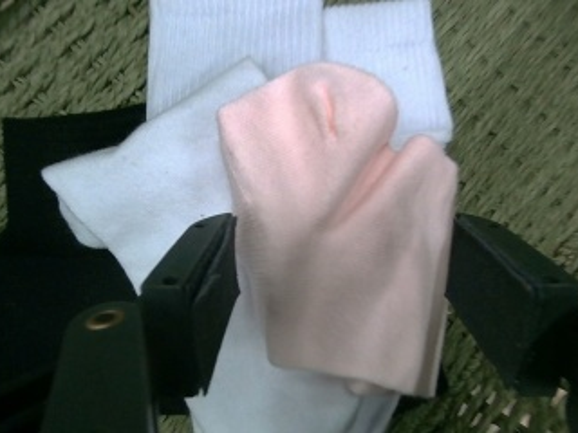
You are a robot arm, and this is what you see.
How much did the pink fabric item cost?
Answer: The photo doesn't show a price, so I can't tell what the pink item cost.
The point @ [31, 154] vs the sock @ [338, 244]: how much deeper into the scene is the first? Report lengths in millimetres.
Answer: 33
From pixel [495, 388], how far is pixel [67, 170]? Report lengths in millimetres.
Answer: 175
What is the Euclidean distance between pixel [530, 33] and pixel [560, 307]? Report lengths in millimetres.
Answer: 166
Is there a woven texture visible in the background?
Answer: Yes, there is.
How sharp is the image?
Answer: The image is somewhat soft and grainy, but the main items are still easy to make out.
Kindly provide the distance between the sock @ [338, 244] and the point @ [31, 154]. Report lengths in millimetres.
Answer: 119
